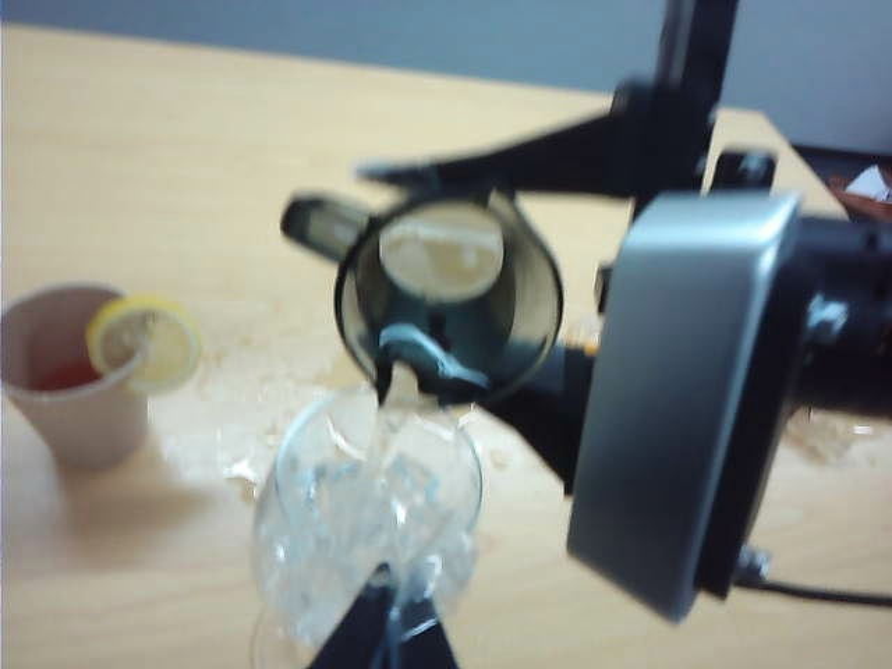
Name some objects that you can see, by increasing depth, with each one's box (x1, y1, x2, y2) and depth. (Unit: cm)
- paper cup: [0, 284, 148, 468], 32.0 cm
- lemon slice: [86, 295, 201, 394], 32.1 cm

